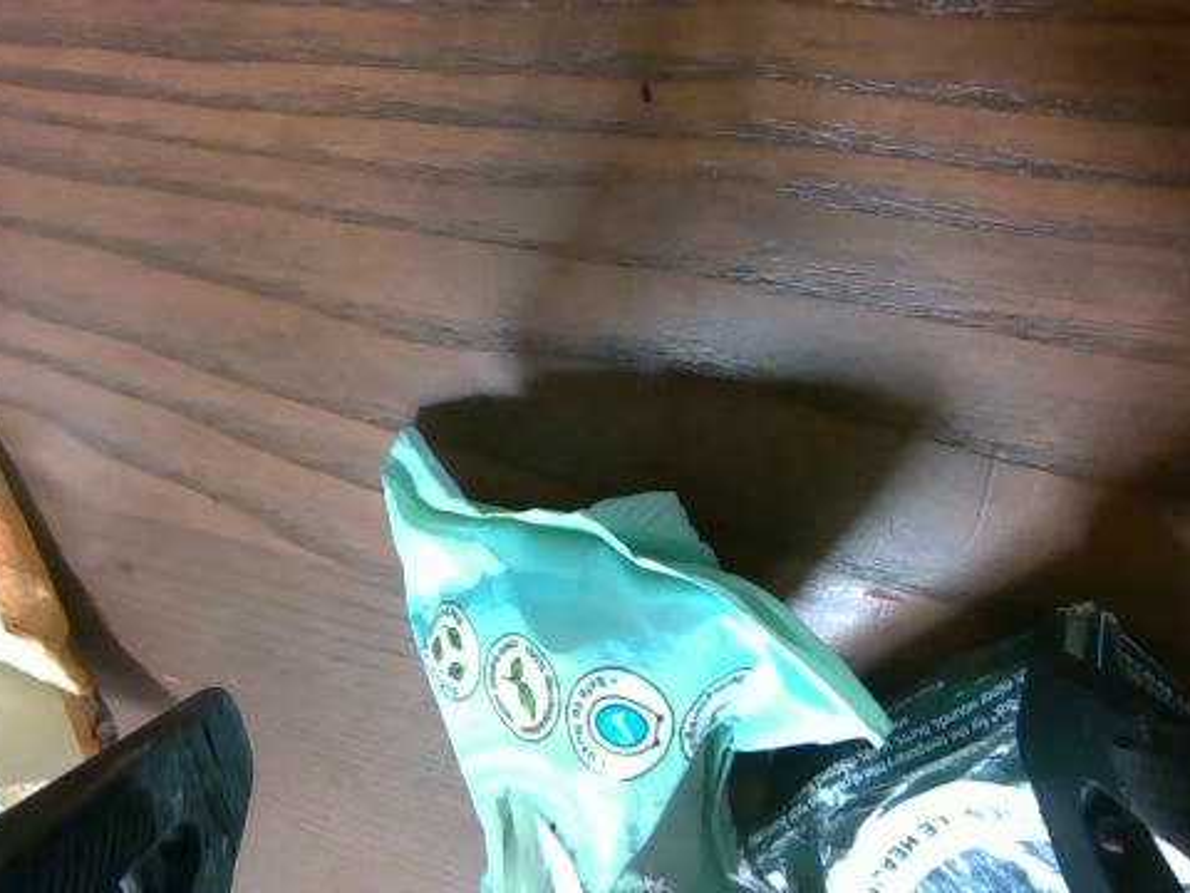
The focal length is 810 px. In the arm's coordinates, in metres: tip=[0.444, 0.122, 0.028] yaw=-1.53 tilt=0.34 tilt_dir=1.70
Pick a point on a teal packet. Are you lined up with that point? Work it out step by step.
Teal packet: at (621, 666)
Going straight down, the gripper lands at: (622, 707)
Error right in the image ≈ -0.001 m
Error up in the image ≈ 0.005 m
Image right, in the arm's axes = (cos(yaw), sin(yaw)) = (cos(-1.53), sin(-1.53)) = (0.041, -0.999)
Image up, in the arm's axes = (-sin(yaw), cos(yaw)) = (0.999, 0.041)
Move = error right × image right + error up × image up = -0.001 × (0.041, -0.999) + 0.005 × (0.999, 0.041) = (0.005, 0.001) m
New position = tip + move = (0.444, 0.122) + (0.005, 0.001) = (0.449, 0.123) m
Length of the move = √(0.005² + 0.001²) = 0.005 m
Lined up (within 0.02 m)? 0.005 < 0.02, so yes
